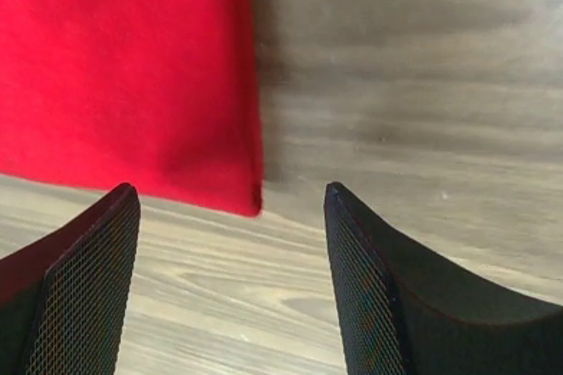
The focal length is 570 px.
Q: Determine how far the end effector tips are from the red cloth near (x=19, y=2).
A: about 73mm
